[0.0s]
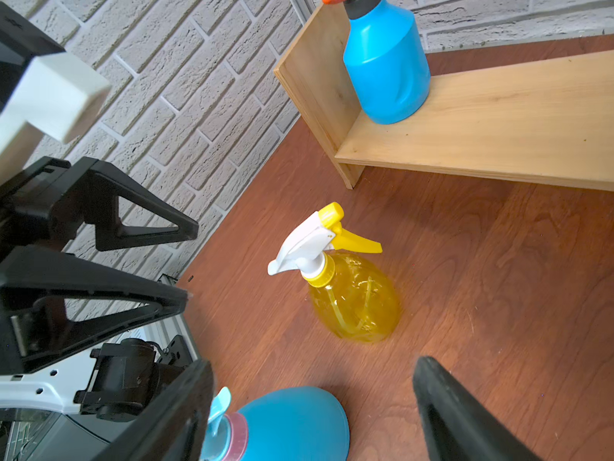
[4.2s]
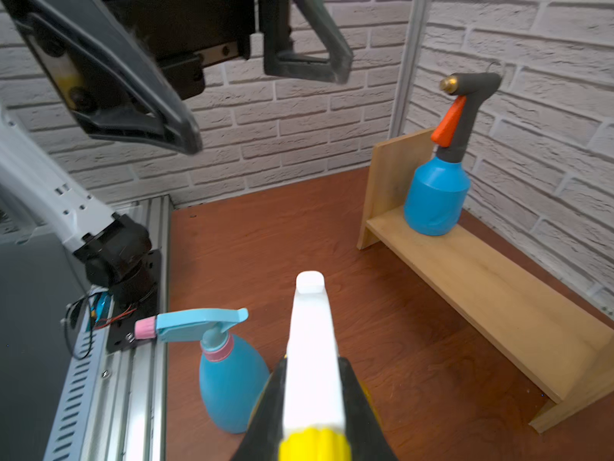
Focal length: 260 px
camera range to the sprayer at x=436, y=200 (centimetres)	42
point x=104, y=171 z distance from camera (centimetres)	64
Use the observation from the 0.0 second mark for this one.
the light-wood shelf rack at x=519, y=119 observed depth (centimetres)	26
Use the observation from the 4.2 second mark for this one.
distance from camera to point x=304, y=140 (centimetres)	77
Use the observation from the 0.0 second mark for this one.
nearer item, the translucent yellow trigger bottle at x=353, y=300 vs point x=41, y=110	point x=41, y=110
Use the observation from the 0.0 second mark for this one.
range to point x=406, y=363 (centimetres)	29
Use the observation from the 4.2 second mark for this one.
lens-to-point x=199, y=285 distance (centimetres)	51
